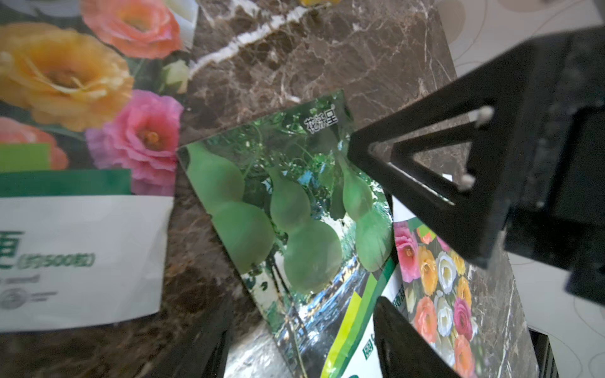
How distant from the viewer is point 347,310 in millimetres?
132

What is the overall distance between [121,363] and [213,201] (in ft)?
0.21

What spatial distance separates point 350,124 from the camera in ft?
0.51

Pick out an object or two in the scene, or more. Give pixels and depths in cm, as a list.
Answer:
- green gourd packet (294, 222): 12.0 cm

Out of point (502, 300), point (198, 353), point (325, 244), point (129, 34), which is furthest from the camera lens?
point (502, 300)

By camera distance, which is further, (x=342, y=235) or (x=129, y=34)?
(x=342, y=235)

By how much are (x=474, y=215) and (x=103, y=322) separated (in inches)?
5.26

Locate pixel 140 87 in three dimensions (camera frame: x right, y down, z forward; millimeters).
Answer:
(-67, -40, 89)

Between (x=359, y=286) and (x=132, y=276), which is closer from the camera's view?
(x=132, y=276)

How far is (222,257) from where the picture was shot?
0.10 metres

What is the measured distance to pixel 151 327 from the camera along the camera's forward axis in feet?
0.28

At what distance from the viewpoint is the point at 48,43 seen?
0.250 ft

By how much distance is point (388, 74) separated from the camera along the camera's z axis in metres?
0.19

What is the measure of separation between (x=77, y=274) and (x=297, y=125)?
11.4 cm

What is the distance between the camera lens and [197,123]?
10.1 centimetres

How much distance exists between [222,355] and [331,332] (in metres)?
0.07

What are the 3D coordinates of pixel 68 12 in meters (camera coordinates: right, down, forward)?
(-0.088, -0.063, 0.080)

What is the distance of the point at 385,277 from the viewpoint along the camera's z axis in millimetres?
155
